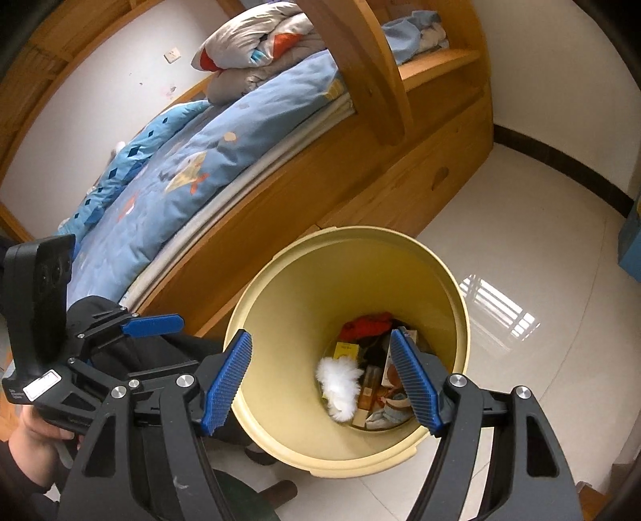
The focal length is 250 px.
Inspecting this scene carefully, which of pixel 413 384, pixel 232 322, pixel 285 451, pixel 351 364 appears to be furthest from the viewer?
pixel 351 364

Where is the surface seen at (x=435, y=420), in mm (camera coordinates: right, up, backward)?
(36, -46, -59)

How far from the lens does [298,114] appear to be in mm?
308

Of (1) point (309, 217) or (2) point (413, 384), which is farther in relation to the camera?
(1) point (309, 217)

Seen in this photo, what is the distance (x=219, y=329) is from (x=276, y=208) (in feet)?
0.726

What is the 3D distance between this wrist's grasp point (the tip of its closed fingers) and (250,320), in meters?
0.220

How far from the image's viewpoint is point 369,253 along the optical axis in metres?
0.323

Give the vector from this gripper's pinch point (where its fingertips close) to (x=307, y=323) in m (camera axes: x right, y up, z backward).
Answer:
(-0.021, -0.058, -0.297)

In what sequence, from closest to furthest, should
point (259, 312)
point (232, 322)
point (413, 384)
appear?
point (413, 384), point (232, 322), point (259, 312)

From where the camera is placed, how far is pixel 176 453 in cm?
4.1

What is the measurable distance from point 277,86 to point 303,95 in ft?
0.558

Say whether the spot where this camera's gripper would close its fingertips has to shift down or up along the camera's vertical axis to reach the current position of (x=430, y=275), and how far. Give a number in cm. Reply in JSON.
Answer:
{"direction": "up", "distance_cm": 3.0}

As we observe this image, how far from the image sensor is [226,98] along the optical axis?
70.7cm

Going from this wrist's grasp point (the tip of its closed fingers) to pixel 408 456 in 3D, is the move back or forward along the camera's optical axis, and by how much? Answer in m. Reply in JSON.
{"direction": "forward", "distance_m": 0.020}

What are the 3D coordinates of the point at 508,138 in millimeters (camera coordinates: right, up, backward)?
(664, 457, -575)

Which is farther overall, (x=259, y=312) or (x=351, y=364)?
(x=351, y=364)

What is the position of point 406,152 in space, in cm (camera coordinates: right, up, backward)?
(16.8, 22.7, -41.7)

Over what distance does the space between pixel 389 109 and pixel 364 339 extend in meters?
0.417

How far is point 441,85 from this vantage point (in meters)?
0.353

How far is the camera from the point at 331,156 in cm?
35.6

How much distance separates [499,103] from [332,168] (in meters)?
0.721

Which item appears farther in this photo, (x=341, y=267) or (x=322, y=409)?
(x=322, y=409)

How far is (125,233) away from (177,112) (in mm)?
1058

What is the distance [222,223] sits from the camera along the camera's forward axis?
1.063ft

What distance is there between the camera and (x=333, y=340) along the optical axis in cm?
49.7

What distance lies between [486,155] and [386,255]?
0.673m

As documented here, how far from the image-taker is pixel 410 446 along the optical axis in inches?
6.00
